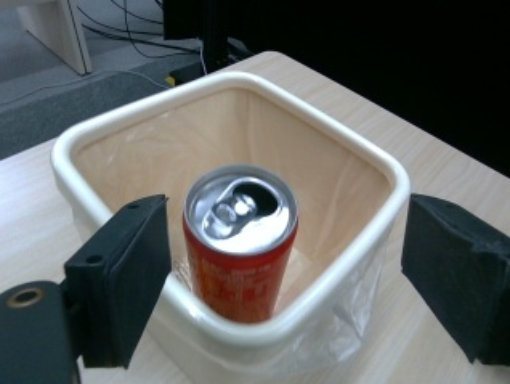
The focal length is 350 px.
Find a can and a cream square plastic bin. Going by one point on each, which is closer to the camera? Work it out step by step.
Can: pixel (241, 219), depth ≈ 16.1 cm
Cream square plastic bin: pixel (226, 119), depth ≈ 27.6 cm
Depths: 16.1 < 27.6
Closer: can
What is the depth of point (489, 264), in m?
0.07
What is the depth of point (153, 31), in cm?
190.2
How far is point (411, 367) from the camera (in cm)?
28.0
